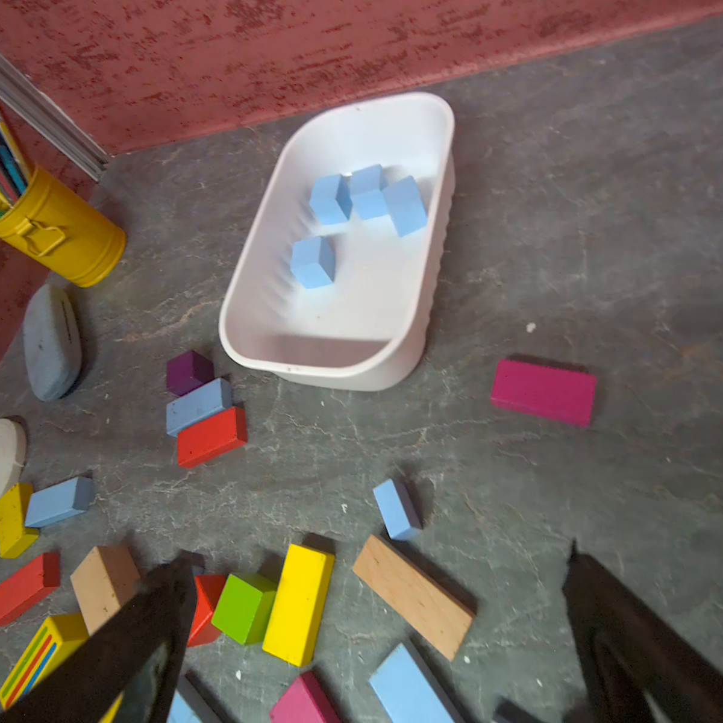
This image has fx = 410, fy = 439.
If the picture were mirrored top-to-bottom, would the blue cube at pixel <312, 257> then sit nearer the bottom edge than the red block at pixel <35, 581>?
yes

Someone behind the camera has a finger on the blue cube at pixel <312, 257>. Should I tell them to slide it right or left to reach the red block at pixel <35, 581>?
left

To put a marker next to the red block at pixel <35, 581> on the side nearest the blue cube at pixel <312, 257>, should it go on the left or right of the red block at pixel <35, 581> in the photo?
right

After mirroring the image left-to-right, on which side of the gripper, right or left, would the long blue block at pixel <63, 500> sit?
right

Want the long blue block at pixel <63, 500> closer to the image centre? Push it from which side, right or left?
left

